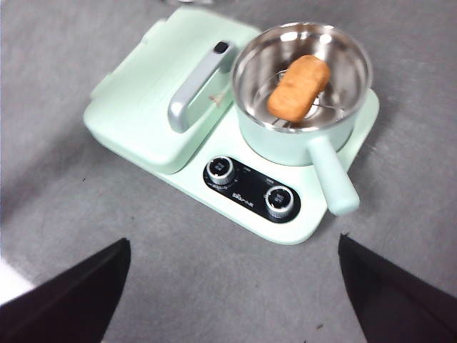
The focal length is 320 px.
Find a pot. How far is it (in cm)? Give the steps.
Location: (308, 142)
Endpoints: (237, 110), (354, 121)
Apparent size = sqrt((354 - 237)**2 + (121 - 110)**2) = 118 px
Actual size ~ 13.0 cm
Depth = focal length * actual size / apparent size = 320 * 13.0 / 118 = 35.3 cm
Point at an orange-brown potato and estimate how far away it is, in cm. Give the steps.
Location: (307, 76)
Endpoints: (279, 118), (319, 58)
Apparent size = sqrt((319 - 279)**2 + (118 - 58)**2) = 72 px
Actual size ~ 8.6 cm
Depth = focal length * actual size / apparent size = 320 * 8.6 / 72 = 38.2 cm
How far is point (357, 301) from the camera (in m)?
0.107
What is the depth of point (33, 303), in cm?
7.8
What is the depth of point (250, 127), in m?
0.378
